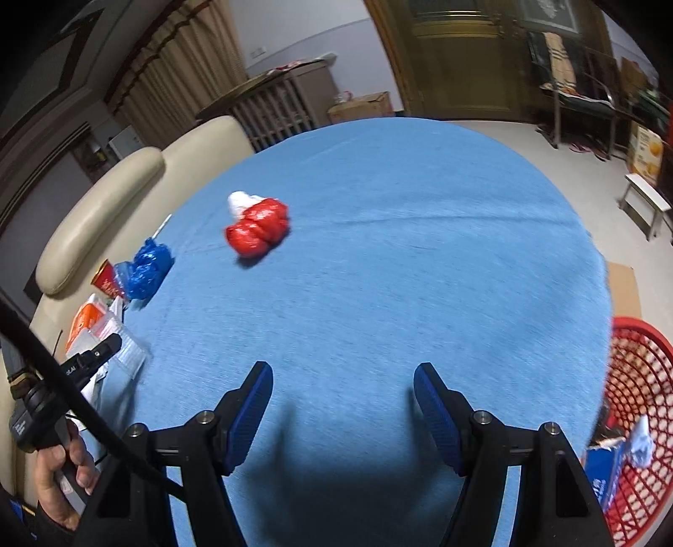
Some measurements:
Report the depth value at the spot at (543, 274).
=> Close to 5.7 in.
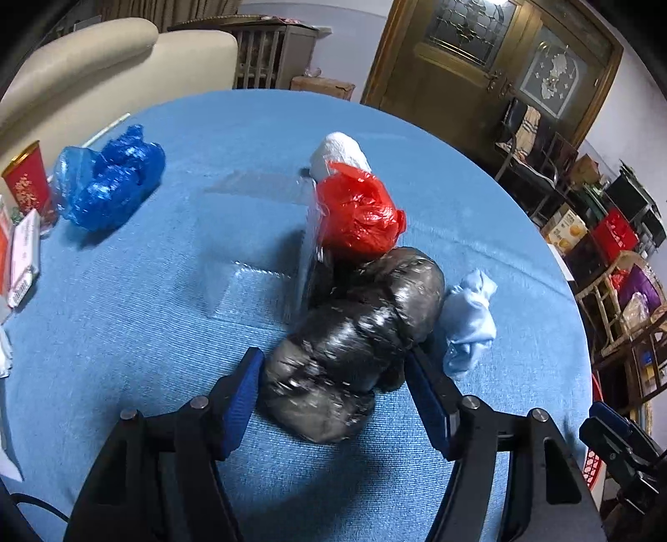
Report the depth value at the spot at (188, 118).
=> Close to 11.3 in.
